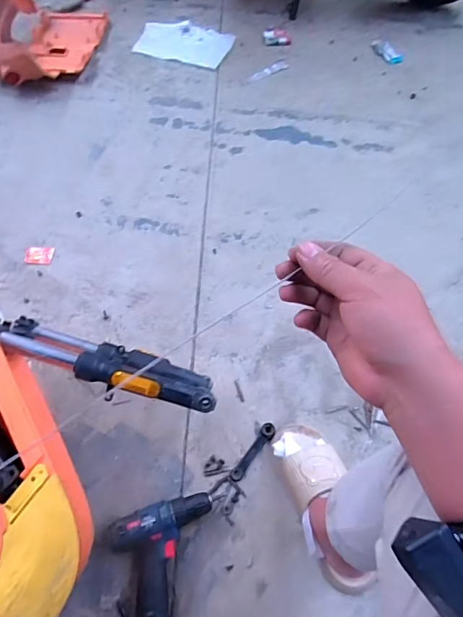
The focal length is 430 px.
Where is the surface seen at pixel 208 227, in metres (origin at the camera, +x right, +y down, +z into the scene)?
(-0.062, -0.221, 1.169)

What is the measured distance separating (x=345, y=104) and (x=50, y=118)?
3.261 feet

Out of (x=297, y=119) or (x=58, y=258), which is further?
(x=297, y=119)

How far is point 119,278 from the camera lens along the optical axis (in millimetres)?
1075

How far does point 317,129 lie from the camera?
139.5 cm

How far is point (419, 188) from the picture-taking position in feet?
4.082

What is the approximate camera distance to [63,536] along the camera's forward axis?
538 mm

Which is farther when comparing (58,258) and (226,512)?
(58,258)

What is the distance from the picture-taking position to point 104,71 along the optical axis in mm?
1530

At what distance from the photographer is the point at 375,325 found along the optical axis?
10.96 inches

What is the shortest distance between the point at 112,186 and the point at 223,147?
1.203 ft

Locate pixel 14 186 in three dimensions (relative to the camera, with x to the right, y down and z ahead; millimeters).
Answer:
(-621, -349, 1227)

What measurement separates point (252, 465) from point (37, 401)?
1.400ft

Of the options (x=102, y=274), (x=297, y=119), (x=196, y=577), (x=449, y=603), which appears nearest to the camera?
(x=449, y=603)

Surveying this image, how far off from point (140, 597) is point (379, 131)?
1.422m

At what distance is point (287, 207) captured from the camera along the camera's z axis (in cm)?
119.4

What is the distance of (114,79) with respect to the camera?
1.502m

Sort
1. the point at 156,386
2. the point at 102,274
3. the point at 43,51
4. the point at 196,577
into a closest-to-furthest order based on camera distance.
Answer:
the point at 156,386
the point at 196,577
the point at 102,274
the point at 43,51

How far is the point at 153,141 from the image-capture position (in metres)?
1.351

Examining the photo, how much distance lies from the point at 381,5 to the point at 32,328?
6.734 ft

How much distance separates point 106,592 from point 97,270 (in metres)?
0.690

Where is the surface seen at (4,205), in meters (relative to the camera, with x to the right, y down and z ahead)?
(-0.628, -0.285, 1.190)
